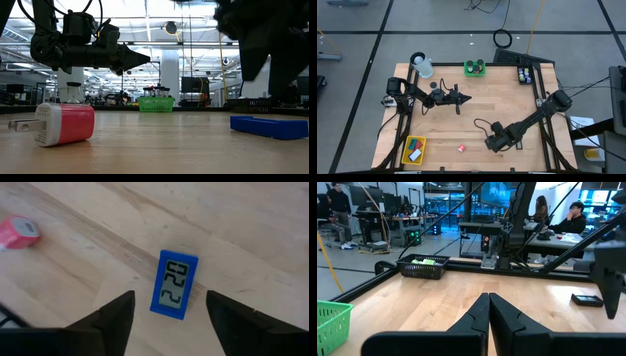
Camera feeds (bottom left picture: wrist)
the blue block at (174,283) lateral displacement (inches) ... 0.3 to the right
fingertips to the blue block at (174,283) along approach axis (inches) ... 1.4
